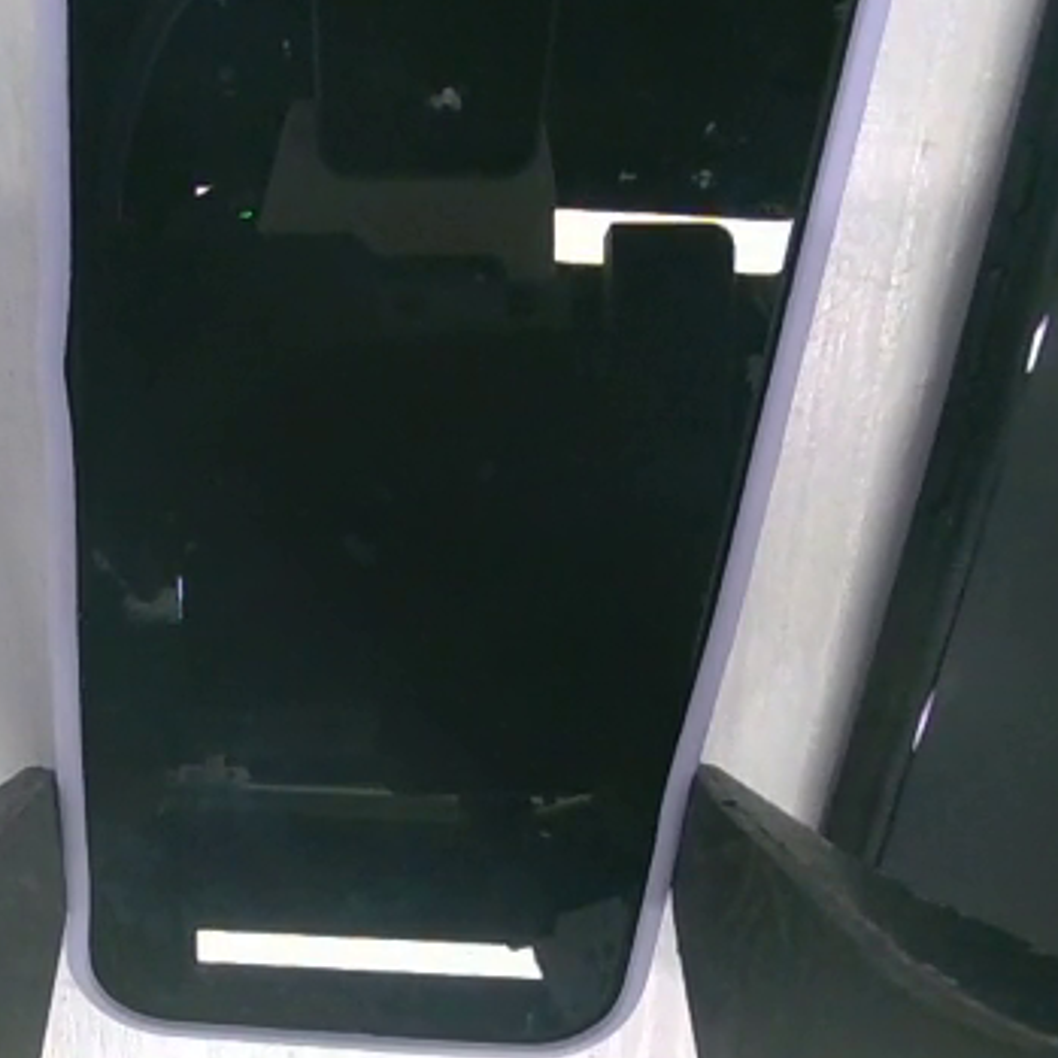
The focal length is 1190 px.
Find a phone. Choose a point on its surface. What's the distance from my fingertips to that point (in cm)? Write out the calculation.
Where the fingertips would meet: at (374, 792), depth ≈ 14.9 cm
Phone: at (447, 241), depth ≈ 11.0 cm
Forward = object depth - fingertip depth = 11.0 - 14.9 = -3.9 cm
Right of the fingertips ≈ 0.7 cm
Down from the fingertips ≈ -5.6 cm
Straight-line distance = √(forward² + right² + down²) = √((-3.9)² + 0.7² + (-5.6)²) = 6.9 cm
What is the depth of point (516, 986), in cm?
14.8
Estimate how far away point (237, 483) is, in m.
0.121
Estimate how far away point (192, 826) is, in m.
0.139
